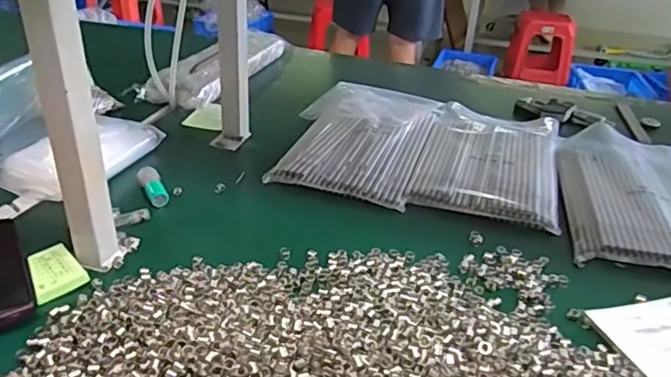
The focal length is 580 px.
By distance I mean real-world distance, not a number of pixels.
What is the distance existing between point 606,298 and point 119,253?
503 mm

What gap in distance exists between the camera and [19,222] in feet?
2.149

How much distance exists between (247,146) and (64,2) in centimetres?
41.6

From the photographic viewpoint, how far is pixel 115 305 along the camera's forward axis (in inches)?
20.40

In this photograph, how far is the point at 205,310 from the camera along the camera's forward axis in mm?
510

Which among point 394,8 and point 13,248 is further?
point 394,8

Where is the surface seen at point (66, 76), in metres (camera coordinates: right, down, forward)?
(-0.227, -0.095, 0.489)

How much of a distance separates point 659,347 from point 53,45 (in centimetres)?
57.5

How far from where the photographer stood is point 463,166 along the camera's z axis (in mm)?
798

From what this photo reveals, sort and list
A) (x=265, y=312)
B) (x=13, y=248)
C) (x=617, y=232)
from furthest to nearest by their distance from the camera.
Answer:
(x=617, y=232)
(x=13, y=248)
(x=265, y=312)

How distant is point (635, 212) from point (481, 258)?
0.223m

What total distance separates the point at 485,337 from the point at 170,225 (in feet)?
1.221

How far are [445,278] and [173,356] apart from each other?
0.278 metres

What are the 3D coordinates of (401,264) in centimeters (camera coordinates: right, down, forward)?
(7.0, 8.0, 61.1)

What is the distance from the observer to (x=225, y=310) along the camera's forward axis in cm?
51.5

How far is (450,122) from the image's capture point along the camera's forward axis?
0.921 m

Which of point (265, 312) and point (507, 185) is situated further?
point (507, 185)

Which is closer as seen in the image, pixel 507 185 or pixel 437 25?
pixel 507 185

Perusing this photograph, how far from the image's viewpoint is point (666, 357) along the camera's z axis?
1.640ft

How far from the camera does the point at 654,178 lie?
78.7 cm

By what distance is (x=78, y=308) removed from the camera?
523 millimetres

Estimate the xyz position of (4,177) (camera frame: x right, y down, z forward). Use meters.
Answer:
(-0.399, -0.013, 0.700)

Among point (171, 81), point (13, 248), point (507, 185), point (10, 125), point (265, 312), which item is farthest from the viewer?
point (171, 81)
